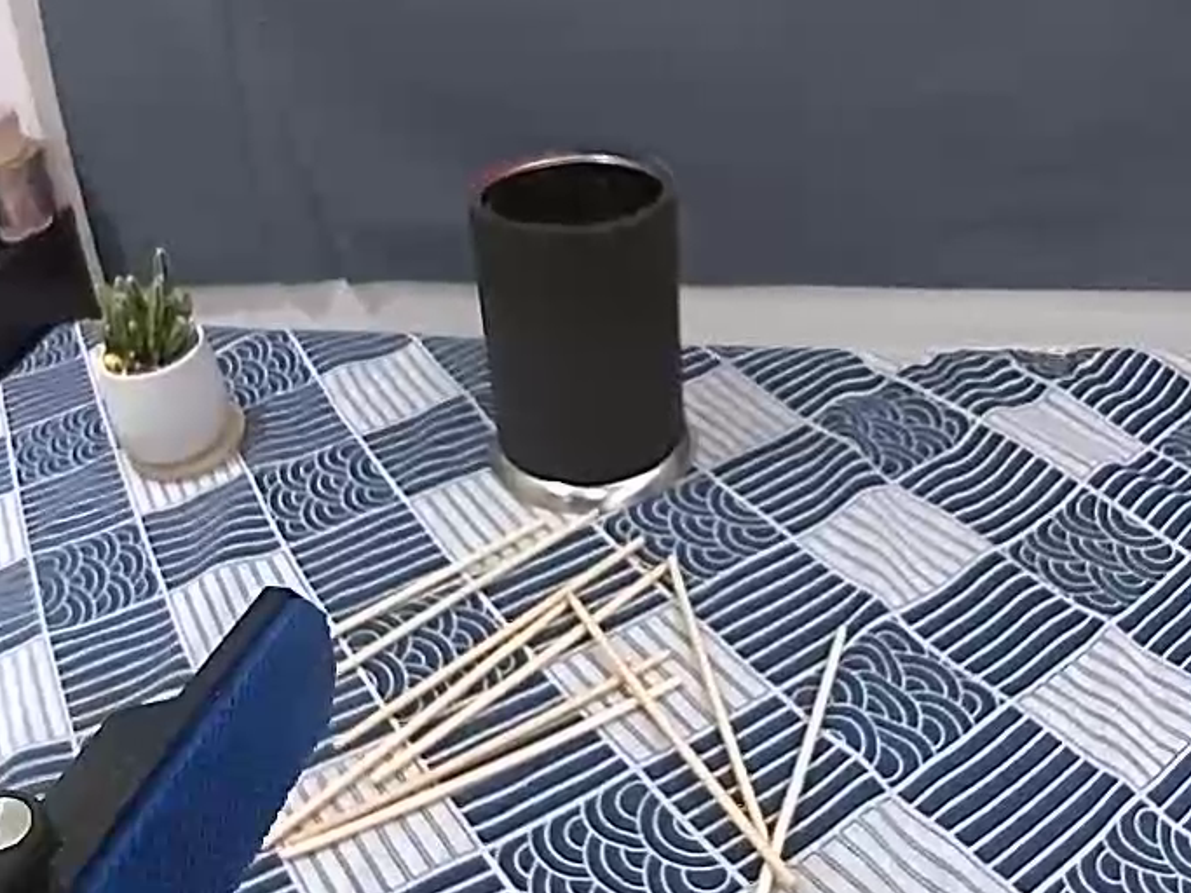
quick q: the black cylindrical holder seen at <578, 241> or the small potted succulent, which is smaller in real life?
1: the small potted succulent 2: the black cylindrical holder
1
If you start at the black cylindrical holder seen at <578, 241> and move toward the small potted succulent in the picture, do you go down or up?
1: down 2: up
1
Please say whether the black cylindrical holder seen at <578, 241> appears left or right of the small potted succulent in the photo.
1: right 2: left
1
